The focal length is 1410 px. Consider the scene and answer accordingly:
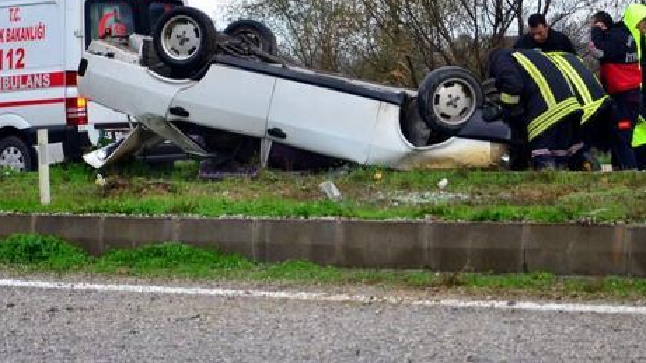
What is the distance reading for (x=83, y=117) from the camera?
1569 centimetres

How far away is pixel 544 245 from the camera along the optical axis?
8.48m

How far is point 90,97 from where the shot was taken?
45.4ft

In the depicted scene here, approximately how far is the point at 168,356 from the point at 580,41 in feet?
58.0

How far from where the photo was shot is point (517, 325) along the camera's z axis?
263 inches

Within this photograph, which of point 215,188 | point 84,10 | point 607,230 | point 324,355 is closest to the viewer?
point 324,355

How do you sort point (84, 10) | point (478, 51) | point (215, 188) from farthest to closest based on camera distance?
point (478, 51) > point (84, 10) > point (215, 188)

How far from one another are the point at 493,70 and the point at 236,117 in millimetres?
2370

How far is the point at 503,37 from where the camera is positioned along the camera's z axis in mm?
22181

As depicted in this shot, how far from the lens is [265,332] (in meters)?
6.82

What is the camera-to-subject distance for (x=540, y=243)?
8.50 meters

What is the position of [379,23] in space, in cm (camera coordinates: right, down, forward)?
(93, -262, 2339)

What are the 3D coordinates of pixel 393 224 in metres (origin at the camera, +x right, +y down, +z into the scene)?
(0.45, 0.28, 9.07)

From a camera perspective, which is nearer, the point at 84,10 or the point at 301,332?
the point at 301,332

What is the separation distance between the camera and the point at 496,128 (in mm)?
12318

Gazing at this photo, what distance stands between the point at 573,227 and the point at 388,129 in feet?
13.2

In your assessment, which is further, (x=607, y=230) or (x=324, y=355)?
(x=607, y=230)

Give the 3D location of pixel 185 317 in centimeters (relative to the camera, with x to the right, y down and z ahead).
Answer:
(-72, 71, 736)

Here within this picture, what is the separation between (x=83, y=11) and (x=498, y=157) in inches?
221

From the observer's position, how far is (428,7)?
22.5m

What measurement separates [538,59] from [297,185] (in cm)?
236

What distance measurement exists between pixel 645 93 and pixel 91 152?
19.1 ft

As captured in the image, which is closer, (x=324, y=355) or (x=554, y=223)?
(x=324, y=355)
